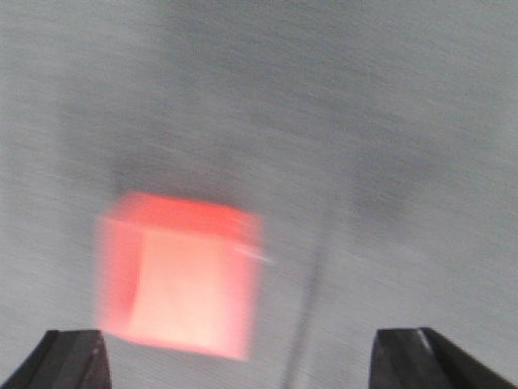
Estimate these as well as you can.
**Say how the jaws should travel, in their own frame, to arrive at the small bright-red magnetic block at pixel (178,259). [centimetres] A rough figure will do.**
2 centimetres to the left / 1 centimetre up / 3 centimetres forward

